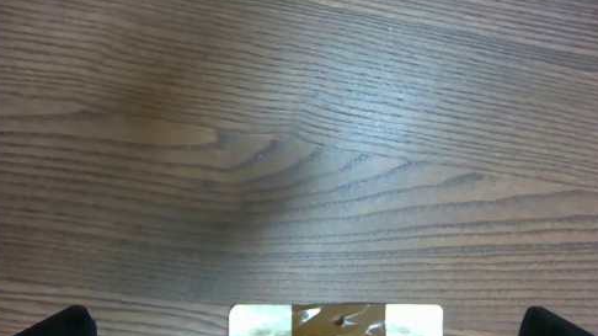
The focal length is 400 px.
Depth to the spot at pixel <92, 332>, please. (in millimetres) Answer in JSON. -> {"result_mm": 95}
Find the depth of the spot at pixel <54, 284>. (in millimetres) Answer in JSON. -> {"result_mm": 268}
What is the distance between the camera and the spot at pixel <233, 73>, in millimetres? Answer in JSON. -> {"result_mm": 260}
